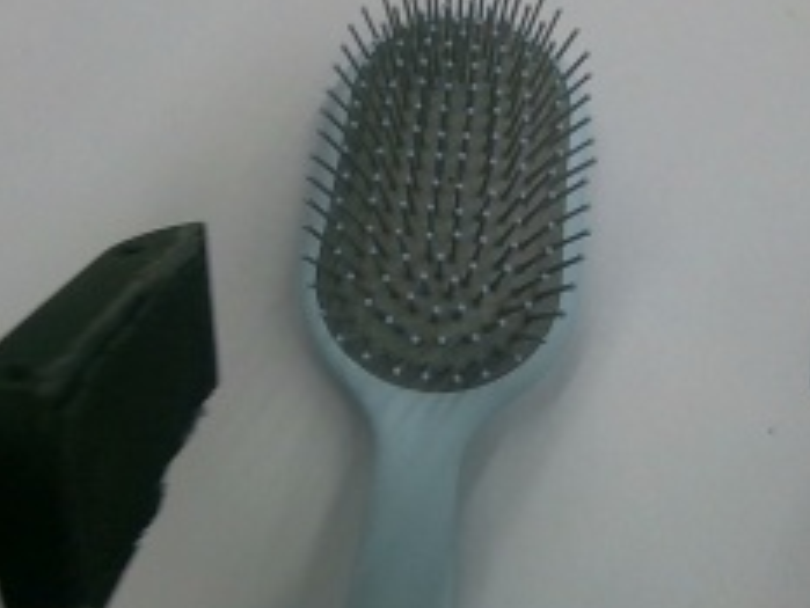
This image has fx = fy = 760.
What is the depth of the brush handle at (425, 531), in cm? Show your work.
True size ≈ 2.2 cm
Edges: (368, 524), (458, 535)
Size in pixels = √((458 − 368)² + (535 − 524)²) = 91 px
Distance = focal length × true size ÷ size in pixels = 760 × 2.2 ÷ 91 = 18.4 cm
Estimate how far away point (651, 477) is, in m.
0.19
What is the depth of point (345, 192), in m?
0.19
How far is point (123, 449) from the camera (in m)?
0.07
